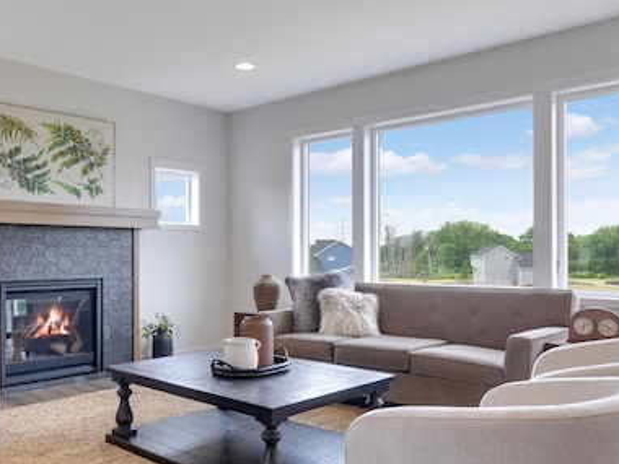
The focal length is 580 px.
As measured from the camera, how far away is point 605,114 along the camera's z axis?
4.31 meters

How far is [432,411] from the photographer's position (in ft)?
4.47

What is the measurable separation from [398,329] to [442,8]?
231 cm

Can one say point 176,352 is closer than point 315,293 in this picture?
No

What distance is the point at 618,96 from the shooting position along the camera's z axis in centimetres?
427

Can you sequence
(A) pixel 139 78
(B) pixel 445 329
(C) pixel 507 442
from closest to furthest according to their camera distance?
(C) pixel 507 442 → (B) pixel 445 329 → (A) pixel 139 78

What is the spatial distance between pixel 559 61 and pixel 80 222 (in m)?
3.89

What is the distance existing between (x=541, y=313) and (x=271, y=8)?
2679 mm

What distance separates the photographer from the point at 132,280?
17.6ft

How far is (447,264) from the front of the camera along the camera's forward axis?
502 cm

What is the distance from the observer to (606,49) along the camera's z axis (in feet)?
13.9

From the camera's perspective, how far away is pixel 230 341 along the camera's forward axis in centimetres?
305

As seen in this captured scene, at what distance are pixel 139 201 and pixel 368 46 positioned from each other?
2566 millimetres

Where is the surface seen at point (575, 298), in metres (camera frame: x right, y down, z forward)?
(1.73, 0.45, 4.02)

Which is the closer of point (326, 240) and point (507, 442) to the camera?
point (507, 442)

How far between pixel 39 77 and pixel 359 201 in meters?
2.99

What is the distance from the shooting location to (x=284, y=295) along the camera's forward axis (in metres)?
5.89

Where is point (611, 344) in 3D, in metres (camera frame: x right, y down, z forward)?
(1.17, 0.45, 2.40)

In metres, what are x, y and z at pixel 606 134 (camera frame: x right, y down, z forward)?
(2.02, -0.66, 4.30)

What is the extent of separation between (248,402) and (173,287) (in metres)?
3.60

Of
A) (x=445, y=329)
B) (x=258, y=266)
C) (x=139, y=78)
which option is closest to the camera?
(x=445, y=329)

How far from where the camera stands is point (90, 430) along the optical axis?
3360 millimetres
